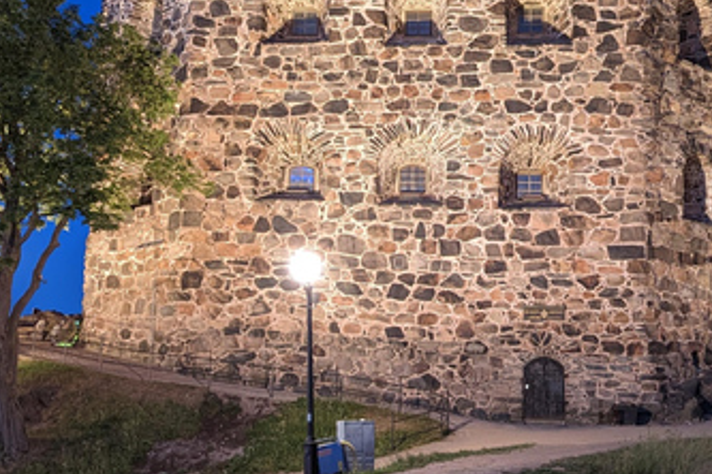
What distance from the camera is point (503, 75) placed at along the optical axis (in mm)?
25429

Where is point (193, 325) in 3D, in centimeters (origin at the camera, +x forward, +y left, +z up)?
(2591, 424, -233)

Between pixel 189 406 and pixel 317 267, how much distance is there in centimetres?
740

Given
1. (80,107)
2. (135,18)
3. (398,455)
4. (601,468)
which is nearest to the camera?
(601,468)

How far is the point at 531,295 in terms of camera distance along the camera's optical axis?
2472cm

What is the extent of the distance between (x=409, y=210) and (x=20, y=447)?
35.6ft

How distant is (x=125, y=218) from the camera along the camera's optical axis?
27425mm

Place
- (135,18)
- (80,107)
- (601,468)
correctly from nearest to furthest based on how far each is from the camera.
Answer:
(601,468)
(80,107)
(135,18)

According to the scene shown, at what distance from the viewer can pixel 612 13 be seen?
25.4m

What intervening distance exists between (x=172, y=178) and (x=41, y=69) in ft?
13.8

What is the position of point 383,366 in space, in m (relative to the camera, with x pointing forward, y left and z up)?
(24.93, -0.72, -3.29)

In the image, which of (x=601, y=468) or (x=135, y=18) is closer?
(x=601, y=468)

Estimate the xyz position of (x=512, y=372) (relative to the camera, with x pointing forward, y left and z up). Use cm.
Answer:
(2442, -391, -339)

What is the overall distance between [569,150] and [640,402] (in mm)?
6572

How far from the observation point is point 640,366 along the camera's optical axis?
2397 cm

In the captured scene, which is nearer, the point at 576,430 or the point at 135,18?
the point at 576,430

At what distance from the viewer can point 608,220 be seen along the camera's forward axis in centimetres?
2475

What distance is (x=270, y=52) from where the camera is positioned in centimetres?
2642

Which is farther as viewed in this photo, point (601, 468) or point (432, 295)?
point (432, 295)

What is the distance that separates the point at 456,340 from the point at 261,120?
773 cm

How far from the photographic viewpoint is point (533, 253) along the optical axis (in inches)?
979

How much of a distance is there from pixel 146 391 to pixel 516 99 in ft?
38.8

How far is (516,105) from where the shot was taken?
25.4m
